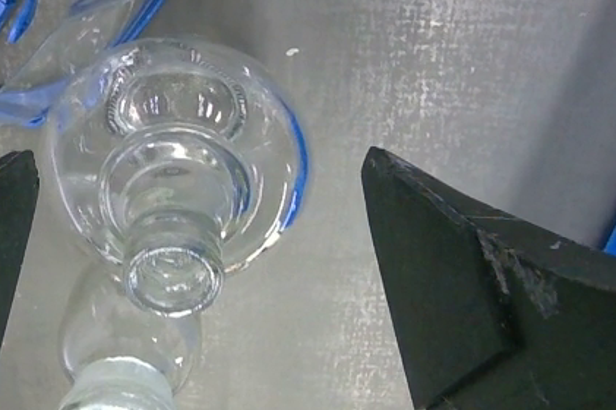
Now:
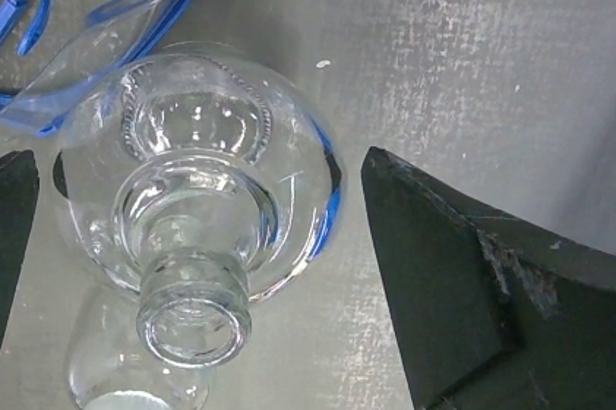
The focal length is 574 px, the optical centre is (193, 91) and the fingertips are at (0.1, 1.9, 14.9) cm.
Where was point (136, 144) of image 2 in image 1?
[119, 121]
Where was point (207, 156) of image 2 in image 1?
[185, 128]
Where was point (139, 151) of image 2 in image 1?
[122, 128]
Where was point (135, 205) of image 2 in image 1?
[119, 176]
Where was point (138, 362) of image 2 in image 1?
[127, 331]
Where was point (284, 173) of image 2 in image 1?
[256, 147]
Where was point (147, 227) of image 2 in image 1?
[130, 195]
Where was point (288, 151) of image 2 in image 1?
[260, 127]
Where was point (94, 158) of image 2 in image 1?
[80, 137]
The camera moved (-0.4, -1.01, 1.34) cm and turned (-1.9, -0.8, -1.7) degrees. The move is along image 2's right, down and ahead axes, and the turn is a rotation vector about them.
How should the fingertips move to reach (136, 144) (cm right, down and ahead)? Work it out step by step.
Same point in image 1: (119, 121)
Lens distortion: small
With the camera's turn undone = (119, 121) rotated by (1.9, 0.8, 1.7) degrees = (127, 100)
Disparity in y = 100 − 144 = -44 px
Pixels from centre = 100 − 91 = 9 px
Depth = (focal length × move down − pixels from centre × move ahead) ÷ disparity = (574 × (-1.01) − 9 × 1.34) ÷ (-44) = (-579.74 − 12.06) ÷ (-44) = -591.8 ÷ (-44) = 13.4 cm
Right of the camera = (x − centre x) × depth ÷ focal length = (136 − 193) × 13.4 ÷ 574 = -1.3 cm
Down from the camera = (y − centre y) × depth ÷ focal length = (144 − 91) × 13.4 ÷ 574 = 1.2 cm
From the fingertips = (right, down, depth) − fingertips = (-1.3, 1.2, 13.4) − (0.1, 1.9, 14.9) = (-1.4, -0.7, -1.5) cm
Between the fingers? maybe
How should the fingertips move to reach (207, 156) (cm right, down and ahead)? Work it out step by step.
Same point in image 1: (185, 128)
Lens distortion: small
With the camera's turn undone = (185, 128) rotated by (1.9, 0.8, 1.7) degrees = (192, 109)
Disparity in y = 109 − 156 = -47 px
Pixels from centre = 109 − 91 = 18 px
Depth = (focal length × move down − pixels from centre × move ahead) ÷ disparity = (574 × (-1.01) − 18 × 1.34) ÷ (-47) = (-579.74 − 24.12) ÷ (-47) = -603.86 ÷ (-47) = 12.8 cm
Right of the camera = (x − centre x) × depth ÷ focal length = (207 − 193) × 12.8 ÷ 574 = 0.3 cm
Down from the camera = (y − centre y) × depth ÷ focal length = (156 − 91) × 12.8 ÷ 574 = 1.4 cm
From the fingertips = (right, down, depth) − fingertips = (0.3, 1.4, 12.8) − (0.1, 1.9, 14.9) = (0.2, -0.5, -2.1) cm
Between the fingers? no
